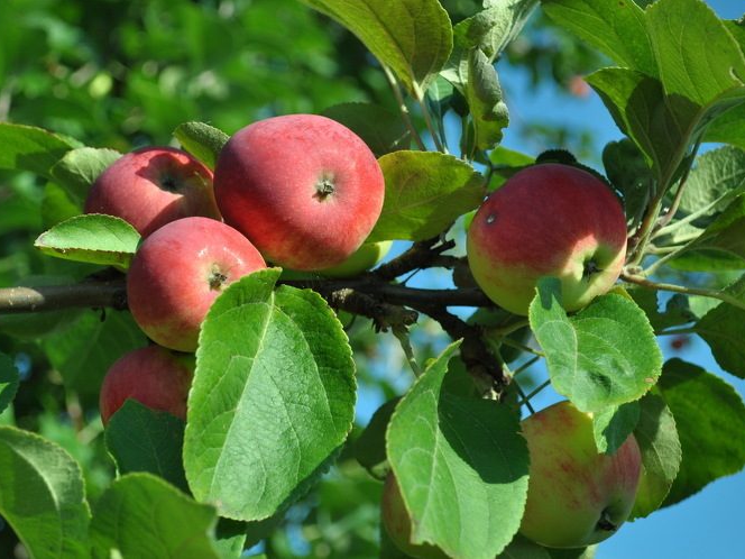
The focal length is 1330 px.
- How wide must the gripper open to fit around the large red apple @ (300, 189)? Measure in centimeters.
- 6.4 centimeters
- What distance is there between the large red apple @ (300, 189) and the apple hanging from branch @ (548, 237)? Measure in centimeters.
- 9.7 centimeters
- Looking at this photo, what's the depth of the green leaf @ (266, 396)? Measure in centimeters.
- 45.7 centimeters
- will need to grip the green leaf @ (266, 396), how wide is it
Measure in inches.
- 2.2 inches
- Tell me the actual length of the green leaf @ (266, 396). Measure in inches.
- 3.4 inches
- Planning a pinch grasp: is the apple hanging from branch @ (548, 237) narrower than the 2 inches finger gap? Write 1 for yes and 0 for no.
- 0
